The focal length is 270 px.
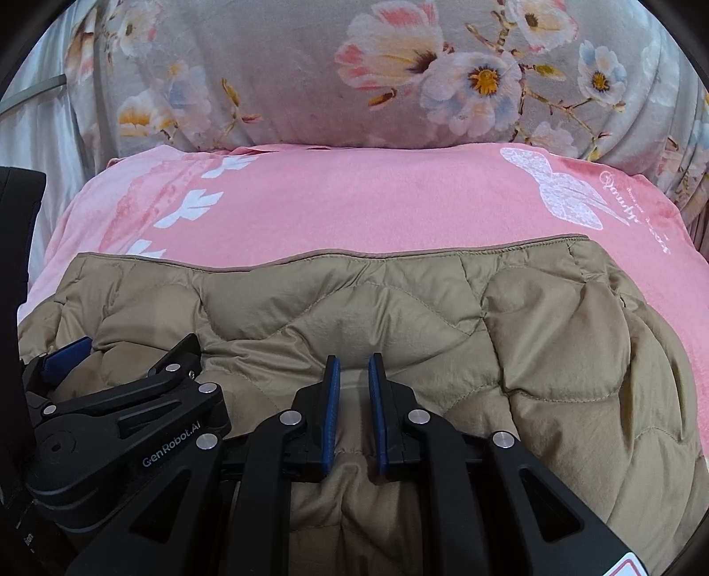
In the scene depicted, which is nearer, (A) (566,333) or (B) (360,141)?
(A) (566,333)

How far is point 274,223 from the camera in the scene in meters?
0.300

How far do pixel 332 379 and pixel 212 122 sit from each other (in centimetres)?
60.6

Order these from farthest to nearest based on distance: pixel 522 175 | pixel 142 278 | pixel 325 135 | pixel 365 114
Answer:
pixel 325 135, pixel 365 114, pixel 522 175, pixel 142 278

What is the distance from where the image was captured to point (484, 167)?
1.200 ft

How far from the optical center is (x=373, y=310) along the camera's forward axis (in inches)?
5.08

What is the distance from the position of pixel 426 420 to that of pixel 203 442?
0.064 metres

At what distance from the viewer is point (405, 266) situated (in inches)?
5.74

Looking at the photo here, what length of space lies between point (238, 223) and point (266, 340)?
0.238 metres

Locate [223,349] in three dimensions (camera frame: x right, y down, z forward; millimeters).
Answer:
(-69, 27, 129)

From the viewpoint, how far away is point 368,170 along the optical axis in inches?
14.51

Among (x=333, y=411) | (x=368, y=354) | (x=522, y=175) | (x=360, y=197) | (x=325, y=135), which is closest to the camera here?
(x=333, y=411)

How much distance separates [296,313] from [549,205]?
0.358 m

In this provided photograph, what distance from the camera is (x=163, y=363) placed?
3.87 inches

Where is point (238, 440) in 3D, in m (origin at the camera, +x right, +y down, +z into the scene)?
(-0.035, 0.042, 0.068)

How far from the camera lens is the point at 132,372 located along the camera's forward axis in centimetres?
10.3

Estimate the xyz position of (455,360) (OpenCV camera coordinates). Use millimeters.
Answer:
(42, 27, 110)

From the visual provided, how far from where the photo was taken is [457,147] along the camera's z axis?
468 millimetres

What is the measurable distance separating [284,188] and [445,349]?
33.2cm

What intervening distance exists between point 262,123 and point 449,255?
1.661 ft

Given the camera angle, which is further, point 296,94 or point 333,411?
point 296,94

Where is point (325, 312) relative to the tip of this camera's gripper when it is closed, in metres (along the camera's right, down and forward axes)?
(-0.016, -0.029, 0.003)

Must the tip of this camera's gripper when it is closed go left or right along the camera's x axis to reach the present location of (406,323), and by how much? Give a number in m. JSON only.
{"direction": "right", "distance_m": 0.022}

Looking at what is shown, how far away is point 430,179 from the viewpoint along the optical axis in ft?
1.086

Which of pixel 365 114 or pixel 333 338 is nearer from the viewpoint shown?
pixel 333 338

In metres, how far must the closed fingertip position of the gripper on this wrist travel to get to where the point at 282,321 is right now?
0.047

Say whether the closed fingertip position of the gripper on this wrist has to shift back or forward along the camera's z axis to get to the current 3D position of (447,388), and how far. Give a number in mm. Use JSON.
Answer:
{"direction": "back", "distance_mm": 25}
